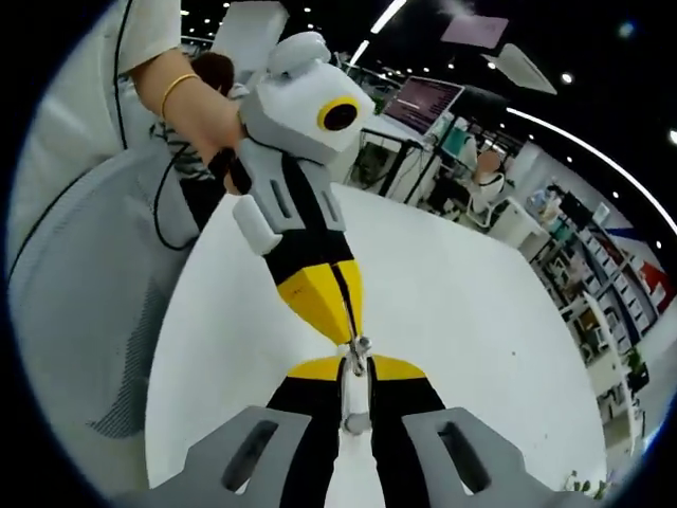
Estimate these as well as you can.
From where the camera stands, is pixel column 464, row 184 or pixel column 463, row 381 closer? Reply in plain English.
It looks like pixel column 463, row 381 is nearer.
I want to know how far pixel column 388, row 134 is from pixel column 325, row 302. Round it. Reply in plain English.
roughly 58 cm
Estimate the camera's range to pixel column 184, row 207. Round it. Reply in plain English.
Roughly 25 cm from the viewpoint.
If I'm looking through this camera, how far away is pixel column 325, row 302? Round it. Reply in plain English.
Maybe 11 cm.
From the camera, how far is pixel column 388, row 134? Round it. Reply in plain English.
Estimated at 55 cm.
